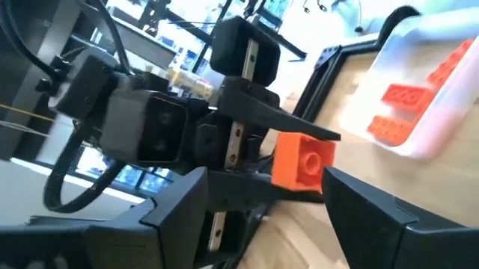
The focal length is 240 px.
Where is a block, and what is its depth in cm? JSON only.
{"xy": [303, 153], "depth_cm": 15.3}
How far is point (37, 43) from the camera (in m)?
2.691
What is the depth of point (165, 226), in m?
0.062
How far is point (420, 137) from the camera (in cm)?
28.7
